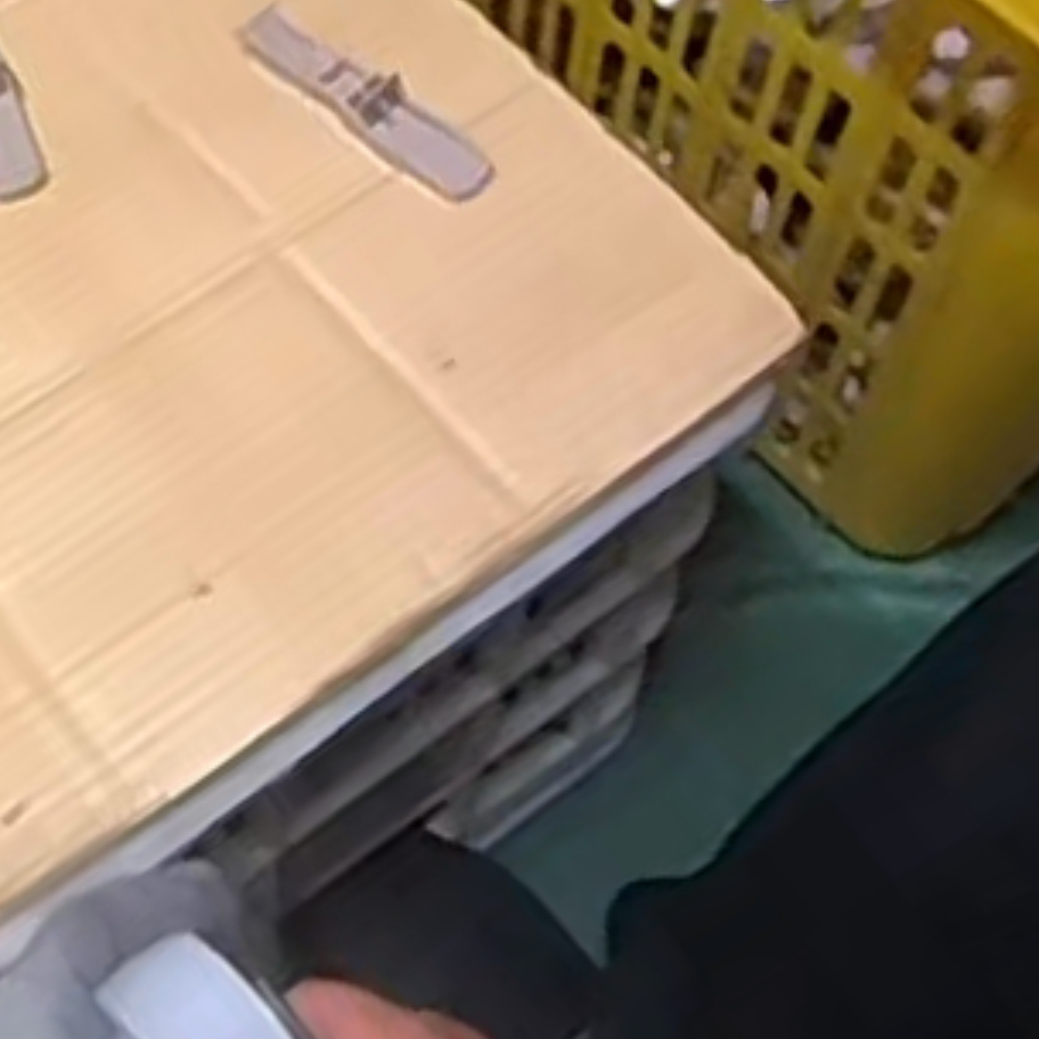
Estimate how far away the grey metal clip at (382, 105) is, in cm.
64.7
